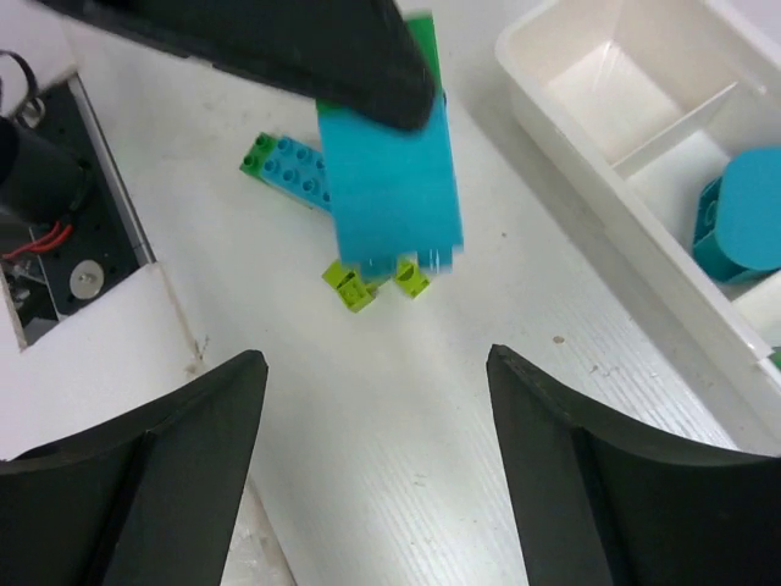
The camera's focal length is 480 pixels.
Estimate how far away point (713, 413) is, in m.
0.248
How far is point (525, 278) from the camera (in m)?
0.285
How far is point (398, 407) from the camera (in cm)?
28.9
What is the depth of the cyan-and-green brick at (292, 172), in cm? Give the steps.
Physical span ≈ 3.2 cm
Endpoints: (283, 190), (307, 145)
Span in the image = sqrt((307 - 283)^2 + (190 - 145)^2) = 51 px
Depth = focal length * physical span / span in the image = 480 * 3.2 / 51 = 30.1 cm
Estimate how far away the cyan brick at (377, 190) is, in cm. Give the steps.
Physical span ≈ 3.0 cm
Endpoints: (333, 197), (455, 179)
Span in the image = sqrt((455 - 333)^2 + (197 - 179)^2) = 123 px
Depth = focal length * physical span / span in the image = 480 * 3.0 / 123 = 11.7 cm
